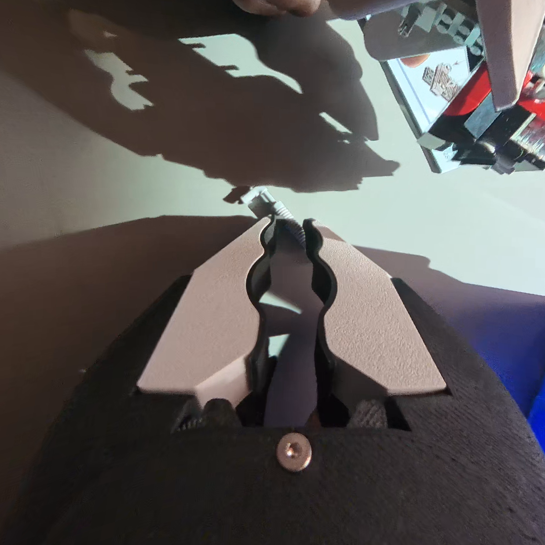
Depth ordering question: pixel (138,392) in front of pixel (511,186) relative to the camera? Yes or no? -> Yes.
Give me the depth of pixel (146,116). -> About 6.6 in.
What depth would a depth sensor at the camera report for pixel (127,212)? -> About 6.5 in.
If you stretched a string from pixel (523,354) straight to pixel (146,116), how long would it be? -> About 9.4 in.
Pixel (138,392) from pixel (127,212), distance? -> About 4.9 in.
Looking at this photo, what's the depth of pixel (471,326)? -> About 5.7 in.
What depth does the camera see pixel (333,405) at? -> About 5.9 in.
